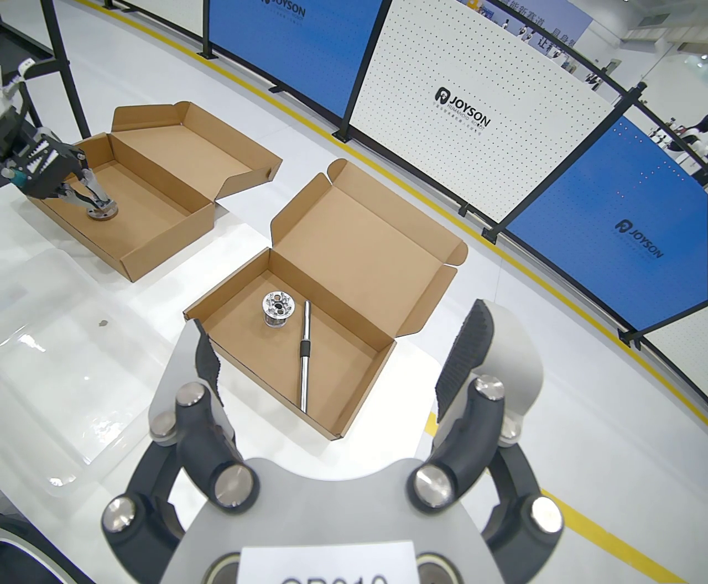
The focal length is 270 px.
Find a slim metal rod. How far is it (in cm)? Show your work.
Pixel: (308, 304)
Edges: (303, 411), (306, 300)
Size in pixels = sqrt((306 - 303)^2 + (411 - 300)^2) = 111 px
True size: about 20.2 cm
Distance from the camera = focal length * true size / size in pixels = 270 * 20.2 / 111 = 49.1 cm
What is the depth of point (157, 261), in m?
0.49
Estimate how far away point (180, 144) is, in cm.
61.3
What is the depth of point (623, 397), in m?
1.44
